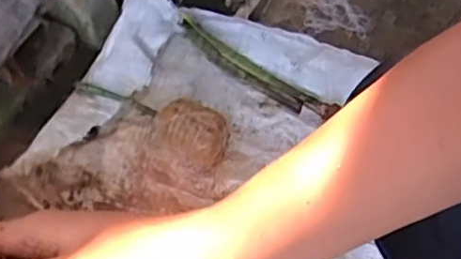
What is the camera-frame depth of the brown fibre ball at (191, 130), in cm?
86.4
